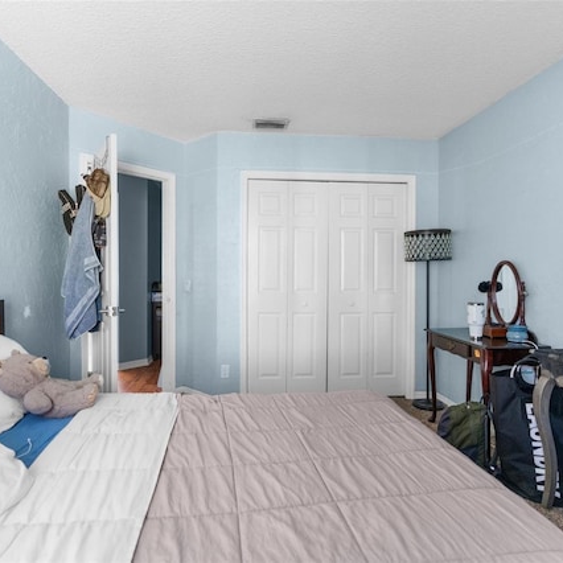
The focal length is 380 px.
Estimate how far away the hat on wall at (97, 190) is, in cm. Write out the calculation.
Opposite edges: (94, 168), (105, 218)
True size: about 32.0 cm
Size in pixels = sqrt((105 - 94)^2 + (218 - 168)^2) = 51 px
Depth = focal length * true size / size in pixels = 380 * 32.0 / 51 = 238.4 cm
